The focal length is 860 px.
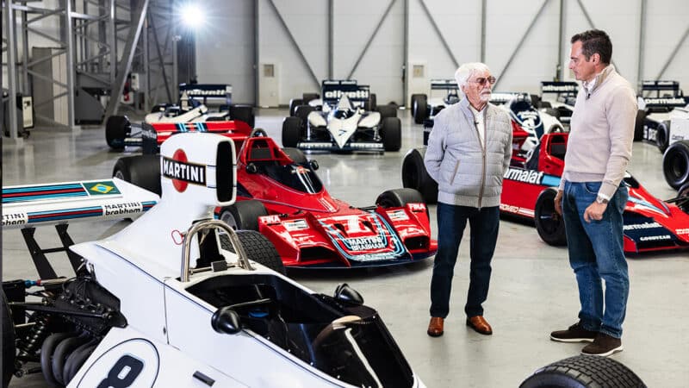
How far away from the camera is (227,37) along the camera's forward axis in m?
30.7

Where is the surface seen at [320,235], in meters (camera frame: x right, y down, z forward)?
(-0.20, 0.34, 7.07)

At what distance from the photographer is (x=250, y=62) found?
3086 cm

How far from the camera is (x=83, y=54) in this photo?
25094mm

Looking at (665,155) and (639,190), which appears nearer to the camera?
(639,190)

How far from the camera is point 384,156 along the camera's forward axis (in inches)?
615

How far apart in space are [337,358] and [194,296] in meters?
0.75

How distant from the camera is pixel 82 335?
446 cm

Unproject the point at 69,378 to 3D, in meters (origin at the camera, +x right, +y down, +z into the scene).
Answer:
(-1.35, 0.90, 4.20)

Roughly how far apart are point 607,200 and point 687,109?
1123 centimetres

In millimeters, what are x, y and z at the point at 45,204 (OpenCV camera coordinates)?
(-1788, 64, 5121)

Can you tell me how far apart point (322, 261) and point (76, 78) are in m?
17.3

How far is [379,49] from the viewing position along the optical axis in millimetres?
30141

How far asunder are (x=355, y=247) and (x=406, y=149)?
1009 cm

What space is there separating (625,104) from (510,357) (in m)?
1.62

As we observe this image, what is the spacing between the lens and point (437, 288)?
545cm

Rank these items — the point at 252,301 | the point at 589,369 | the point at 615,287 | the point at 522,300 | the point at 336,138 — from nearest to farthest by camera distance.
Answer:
the point at 589,369, the point at 252,301, the point at 615,287, the point at 522,300, the point at 336,138

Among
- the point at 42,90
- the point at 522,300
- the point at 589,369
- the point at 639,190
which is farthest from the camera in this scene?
the point at 42,90

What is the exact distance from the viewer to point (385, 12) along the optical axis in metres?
29.9

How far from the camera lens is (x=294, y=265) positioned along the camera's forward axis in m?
6.83

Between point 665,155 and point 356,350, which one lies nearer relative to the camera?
point 356,350

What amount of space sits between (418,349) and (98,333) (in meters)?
1.97

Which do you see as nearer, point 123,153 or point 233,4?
point 123,153
